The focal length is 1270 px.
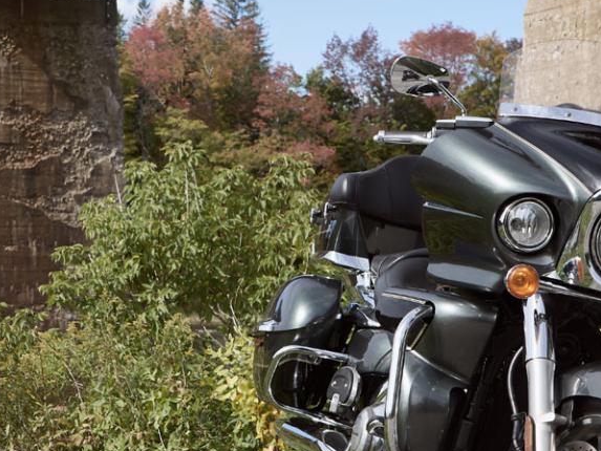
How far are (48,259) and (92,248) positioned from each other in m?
5.12

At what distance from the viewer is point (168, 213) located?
7822 mm

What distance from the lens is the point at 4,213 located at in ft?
42.4

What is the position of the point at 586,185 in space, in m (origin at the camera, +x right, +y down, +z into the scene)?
(0.74, -0.10, 3.39)

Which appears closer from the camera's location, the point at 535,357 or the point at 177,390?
the point at 535,357

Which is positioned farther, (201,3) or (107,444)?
(201,3)

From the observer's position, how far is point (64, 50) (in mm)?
13367

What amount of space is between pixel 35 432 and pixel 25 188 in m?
6.82

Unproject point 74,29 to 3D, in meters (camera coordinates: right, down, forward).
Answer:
(-2.39, -2.07, 13.43)

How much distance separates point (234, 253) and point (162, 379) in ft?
4.27

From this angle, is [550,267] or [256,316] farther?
[256,316]

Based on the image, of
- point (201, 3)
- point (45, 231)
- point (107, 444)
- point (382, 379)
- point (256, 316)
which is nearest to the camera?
point (382, 379)

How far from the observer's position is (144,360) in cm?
680

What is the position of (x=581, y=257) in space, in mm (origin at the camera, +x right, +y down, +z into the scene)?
(729, 85, 3372)

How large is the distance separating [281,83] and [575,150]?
3549 cm

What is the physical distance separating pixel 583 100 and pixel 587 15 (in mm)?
5117

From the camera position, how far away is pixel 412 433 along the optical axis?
11.9ft

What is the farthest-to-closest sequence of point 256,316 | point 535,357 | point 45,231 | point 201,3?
point 201,3, point 45,231, point 256,316, point 535,357

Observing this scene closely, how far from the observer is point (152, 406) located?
6.55 metres

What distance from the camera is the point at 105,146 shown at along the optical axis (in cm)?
1344

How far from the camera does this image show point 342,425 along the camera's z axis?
164 inches

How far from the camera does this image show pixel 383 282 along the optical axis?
164 inches

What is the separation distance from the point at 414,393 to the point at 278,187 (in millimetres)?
4563
